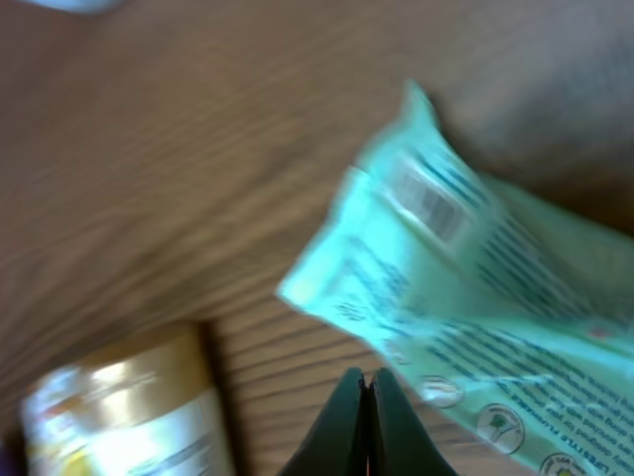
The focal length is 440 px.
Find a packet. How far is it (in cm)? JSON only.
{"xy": [609, 366], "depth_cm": 10.9}
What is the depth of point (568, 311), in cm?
11.4
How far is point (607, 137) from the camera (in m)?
0.122
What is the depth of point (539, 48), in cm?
12.6
